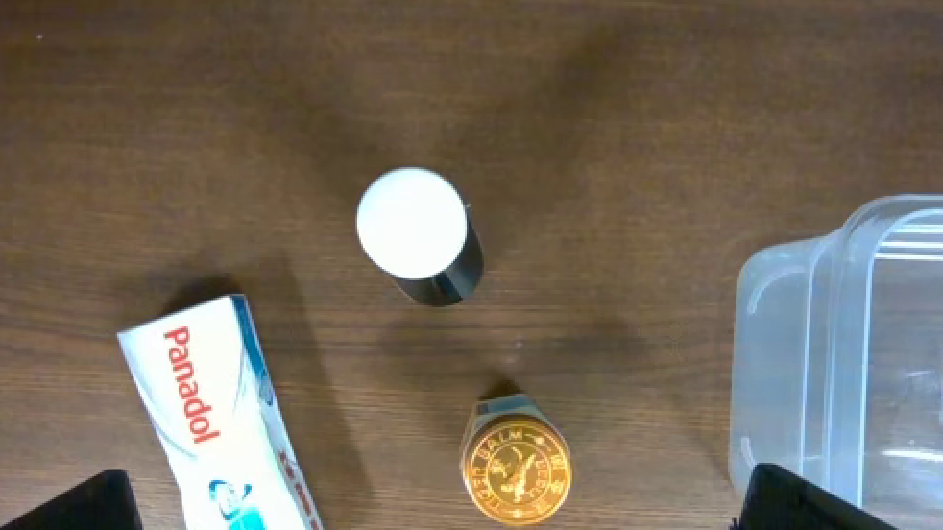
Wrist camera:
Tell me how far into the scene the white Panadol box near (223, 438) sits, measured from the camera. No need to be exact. 0.25 m
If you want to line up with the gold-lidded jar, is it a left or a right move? right
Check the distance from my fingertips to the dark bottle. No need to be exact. 0.09 m
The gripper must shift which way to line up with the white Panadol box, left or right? left
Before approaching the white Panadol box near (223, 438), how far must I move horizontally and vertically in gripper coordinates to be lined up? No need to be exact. left: 0.09 m, then down: 0.09 m
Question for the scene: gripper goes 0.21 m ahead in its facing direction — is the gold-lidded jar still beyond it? no
